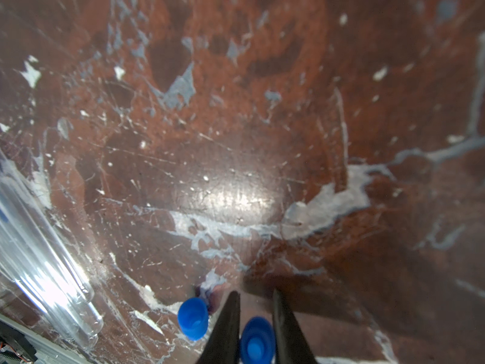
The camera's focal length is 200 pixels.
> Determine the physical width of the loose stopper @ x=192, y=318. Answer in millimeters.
16
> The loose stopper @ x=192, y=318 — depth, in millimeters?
108
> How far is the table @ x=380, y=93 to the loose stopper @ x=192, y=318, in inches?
4.8
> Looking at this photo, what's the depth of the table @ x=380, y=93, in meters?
0.051
